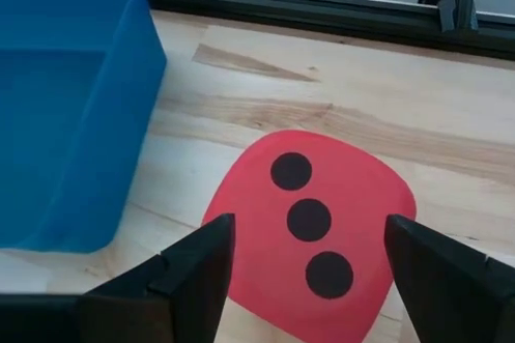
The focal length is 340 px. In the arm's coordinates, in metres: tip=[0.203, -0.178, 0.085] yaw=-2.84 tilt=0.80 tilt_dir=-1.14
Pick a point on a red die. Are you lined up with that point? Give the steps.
Red die: at (310, 193)
Where the gripper would land if lowered vertically: (314, 241)
Error right in the image ≈ 0.000 m
Error up in the image ≈ 0.019 m
Image right, in the arm's axes = (cos(yaw), sin(yaw)) = (cos(-2.84), sin(-2.84)) = (-0.955, -0.297)
Image up, in the arm's axes = (-sin(yaw), cos(yaw)) = (0.297, -0.955)
Move = error right × image right + error up × image up = 0.000 × (-0.955, -0.297) + 0.019 × (0.297, -0.955) = (0.006, -0.018) m
Goal = tip + move = (0.203, -0.178) + (0.006, -0.018) = (0.209, -0.196) m
Length of the move = √(0.006² + (-0.018)²) = 0.019 m
Lined up (within 0.02 m)? 0.019 < 0.02, so yes
